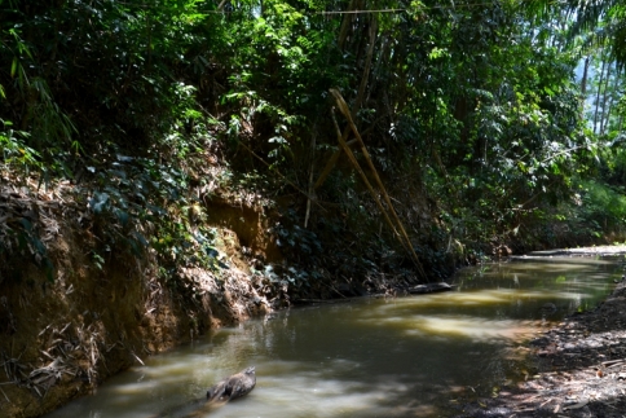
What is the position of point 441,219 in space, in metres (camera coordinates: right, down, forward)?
(3.33, 0.27, 13.51)

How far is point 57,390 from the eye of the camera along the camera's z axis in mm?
4081

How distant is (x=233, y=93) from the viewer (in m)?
8.65

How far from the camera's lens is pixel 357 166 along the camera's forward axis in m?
9.15

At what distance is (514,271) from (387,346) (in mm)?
9246

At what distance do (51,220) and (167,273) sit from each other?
1.86 metres

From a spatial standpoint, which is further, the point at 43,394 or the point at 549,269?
the point at 549,269

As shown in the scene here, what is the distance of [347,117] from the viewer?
28.3ft

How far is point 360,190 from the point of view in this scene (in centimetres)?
1132

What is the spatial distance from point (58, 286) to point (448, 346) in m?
3.96

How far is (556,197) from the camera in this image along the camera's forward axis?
2000 cm

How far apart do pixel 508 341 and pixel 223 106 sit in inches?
239

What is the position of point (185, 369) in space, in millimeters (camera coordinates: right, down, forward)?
(-1217, 1538, 5108)

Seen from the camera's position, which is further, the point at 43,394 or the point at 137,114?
the point at 137,114

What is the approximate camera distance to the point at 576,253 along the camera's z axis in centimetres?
1996

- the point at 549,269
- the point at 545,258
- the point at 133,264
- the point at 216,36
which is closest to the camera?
the point at 133,264

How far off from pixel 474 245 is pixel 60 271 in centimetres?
1296

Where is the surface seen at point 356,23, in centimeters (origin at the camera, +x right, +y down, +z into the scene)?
(85, -359, 1027)

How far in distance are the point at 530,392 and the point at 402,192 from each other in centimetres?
850

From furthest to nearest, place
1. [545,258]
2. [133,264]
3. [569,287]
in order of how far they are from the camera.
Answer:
[545,258] > [569,287] > [133,264]

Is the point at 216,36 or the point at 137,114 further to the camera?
the point at 216,36

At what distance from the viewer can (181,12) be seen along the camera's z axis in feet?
23.1

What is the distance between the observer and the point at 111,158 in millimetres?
6107
